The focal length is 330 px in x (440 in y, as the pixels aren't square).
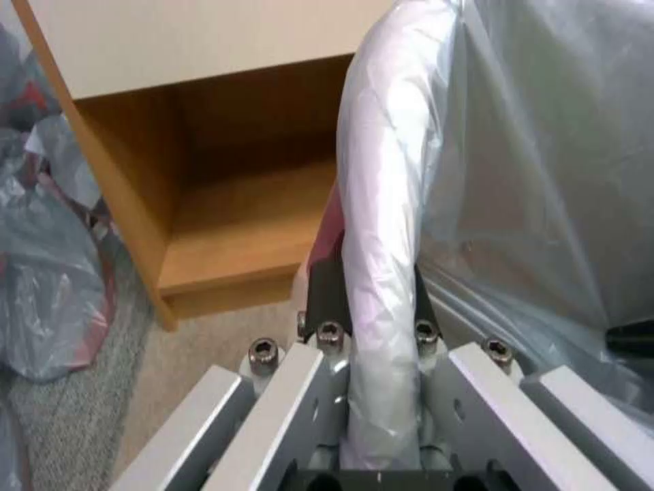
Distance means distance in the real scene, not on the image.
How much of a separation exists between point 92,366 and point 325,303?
0.519 meters

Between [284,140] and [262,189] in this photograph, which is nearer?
[262,189]

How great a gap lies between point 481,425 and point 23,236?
68.9 centimetres

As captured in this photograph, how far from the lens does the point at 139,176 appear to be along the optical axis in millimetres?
450

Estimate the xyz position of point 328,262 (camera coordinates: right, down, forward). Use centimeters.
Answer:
(0.0, 0.5, 13.1)

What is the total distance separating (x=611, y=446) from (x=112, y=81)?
0.395m

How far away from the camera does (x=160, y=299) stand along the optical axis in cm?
47.9

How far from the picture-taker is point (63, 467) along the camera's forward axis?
0.408 meters

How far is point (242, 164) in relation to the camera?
0.642 m

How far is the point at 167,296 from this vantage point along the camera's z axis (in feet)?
1.606

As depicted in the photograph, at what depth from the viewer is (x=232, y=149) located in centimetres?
68.0

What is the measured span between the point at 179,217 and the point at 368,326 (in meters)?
0.533

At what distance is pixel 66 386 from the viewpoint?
470 mm

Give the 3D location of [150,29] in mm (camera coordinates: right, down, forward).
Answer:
(-161, -147, 299)

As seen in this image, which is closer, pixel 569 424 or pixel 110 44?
pixel 569 424

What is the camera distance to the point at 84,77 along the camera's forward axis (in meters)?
0.312

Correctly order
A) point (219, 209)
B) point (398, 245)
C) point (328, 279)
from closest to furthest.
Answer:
point (398, 245)
point (328, 279)
point (219, 209)

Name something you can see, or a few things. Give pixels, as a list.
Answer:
- garbage bag (381, 204)
